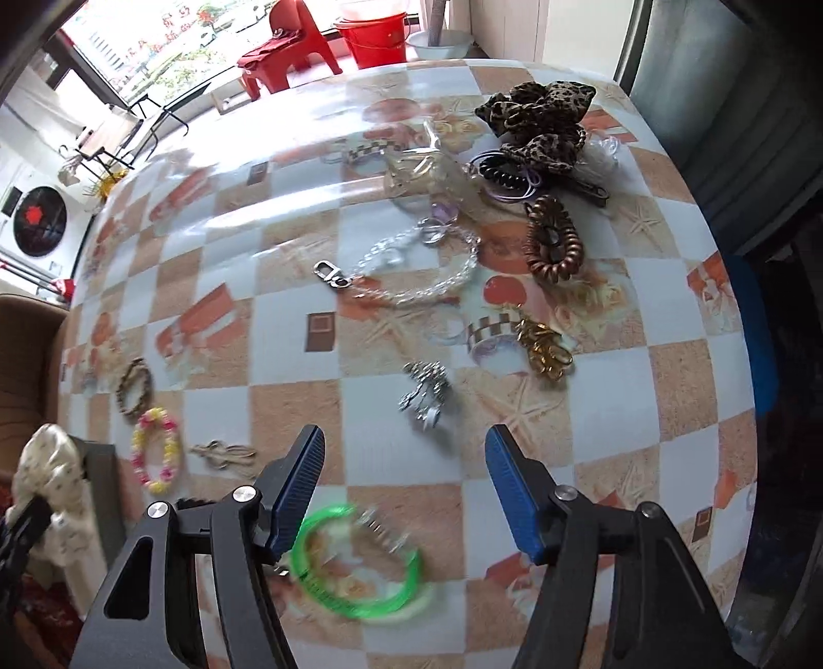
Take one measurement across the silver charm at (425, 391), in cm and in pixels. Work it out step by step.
True size ≈ 3.6 cm
Edges: (421, 424), (429, 361)
Size in the image = √((429 − 421)² + (424 − 361)²) = 64 px
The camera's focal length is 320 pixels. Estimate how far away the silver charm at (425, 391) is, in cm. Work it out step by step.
Distance from the camera = focal length × true size / size in the image = 320 × 3.6 / 64 = 18.0 cm
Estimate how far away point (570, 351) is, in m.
0.17
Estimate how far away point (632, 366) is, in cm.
16.3
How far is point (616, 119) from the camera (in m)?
0.20
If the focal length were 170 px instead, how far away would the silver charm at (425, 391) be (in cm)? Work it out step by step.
Distance from the camera = focal length × true size / size in the image = 170 × 3.6 / 64 = 9.6 cm
